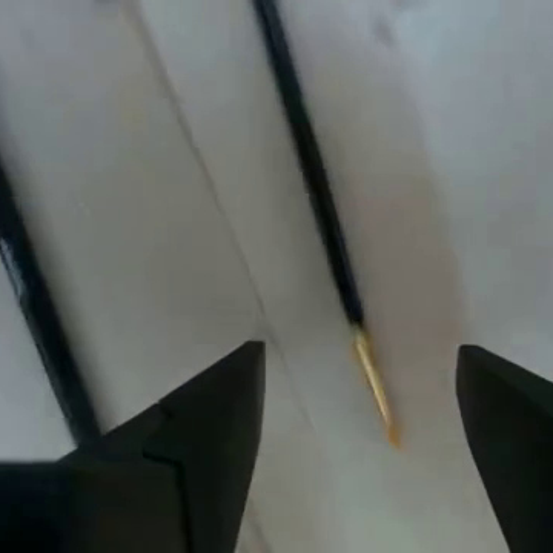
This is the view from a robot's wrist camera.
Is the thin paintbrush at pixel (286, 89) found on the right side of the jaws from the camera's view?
Nope.
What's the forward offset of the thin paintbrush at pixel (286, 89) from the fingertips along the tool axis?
Around 6 millimeters.
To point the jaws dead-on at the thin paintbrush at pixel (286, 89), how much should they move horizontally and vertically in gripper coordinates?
Left 16 millimeters, then up 56 millimeters.
